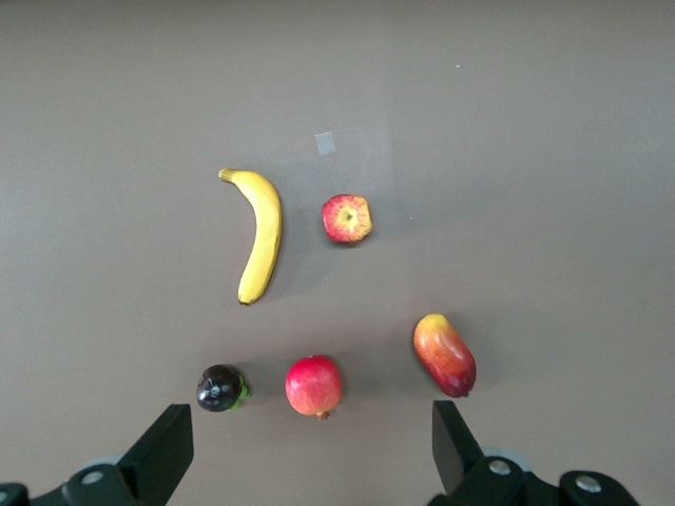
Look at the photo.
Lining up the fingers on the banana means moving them 4.1 inches left and 4.7 inches up.
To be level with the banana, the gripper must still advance 15.8 inches.
